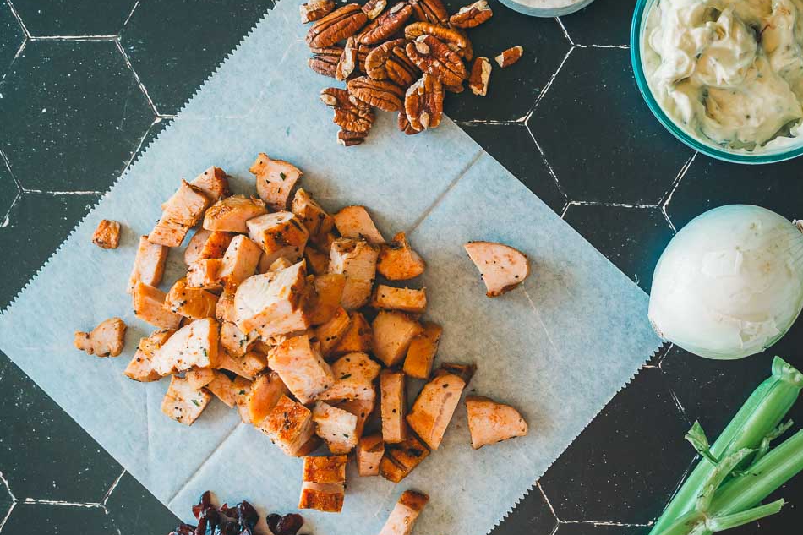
Checking: how far is the pile of diced turkey at column 304, row 332 from the pile of pecan at column 396, row 47?
(A) 147 mm
(B) 246 mm
(C) 88 mm
(D) 53 mm
A
I need to know if the pile of diced turkey at column 304, row 332 is closer than 1000 mm to the camera.
(A) No
(B) Yes
B
Depth of the pile of pecan at column 396, row 47 from the viewer?
(A) 813 mm
(B) 568 mm
(C) 396 mm
B
